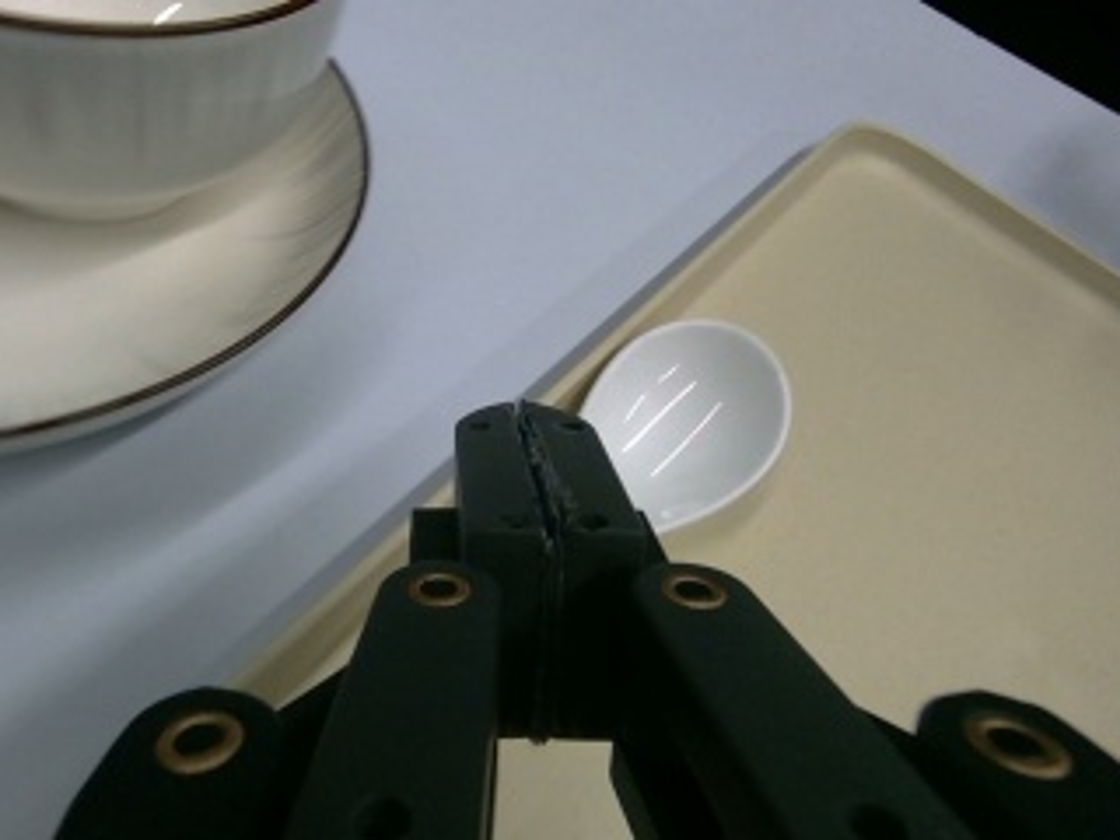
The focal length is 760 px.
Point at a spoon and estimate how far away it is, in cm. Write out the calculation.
Pixel: (684, 411)
Edge pixels: (650, 334), (740, 492)
Apparent size = sqrt((740 - 650)**2 + (492 - 334)**2) = 182 px
True size ~ 4.9 cm
Depth = focal length * true size / apparent size = 760 * 4.9 / 182 = 20.5 cm
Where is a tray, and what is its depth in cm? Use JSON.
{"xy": [960, 537], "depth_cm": 20.4}
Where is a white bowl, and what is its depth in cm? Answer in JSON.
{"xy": [78, 106], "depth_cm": 11.8}
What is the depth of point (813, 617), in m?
0.18
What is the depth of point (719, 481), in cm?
19.1
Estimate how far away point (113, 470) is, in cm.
16.0
